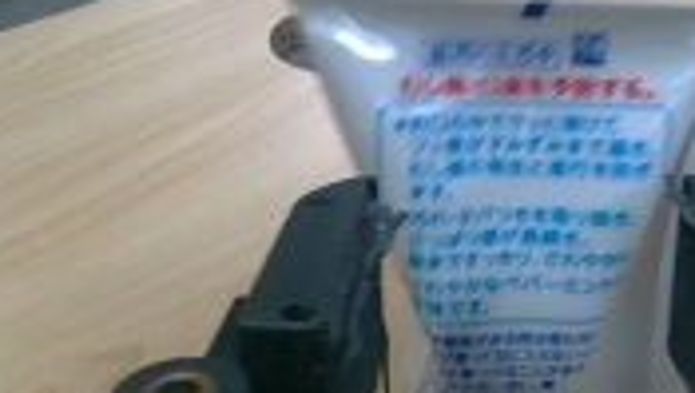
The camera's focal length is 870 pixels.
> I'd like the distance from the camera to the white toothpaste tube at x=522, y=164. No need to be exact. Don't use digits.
eleven centimetres
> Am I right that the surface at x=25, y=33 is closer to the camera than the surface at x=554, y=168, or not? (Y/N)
N
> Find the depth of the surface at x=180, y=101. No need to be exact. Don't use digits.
thirty-five centimetres
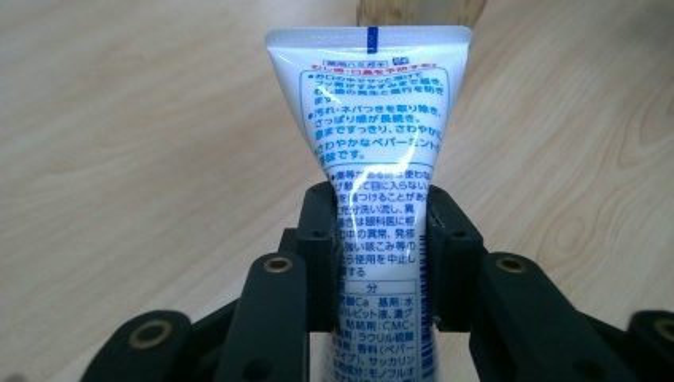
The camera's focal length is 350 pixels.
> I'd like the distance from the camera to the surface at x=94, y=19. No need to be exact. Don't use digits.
twenty-six centimetres
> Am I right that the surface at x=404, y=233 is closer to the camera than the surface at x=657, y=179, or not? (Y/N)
Y
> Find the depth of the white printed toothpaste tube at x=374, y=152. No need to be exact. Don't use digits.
nine centimetres
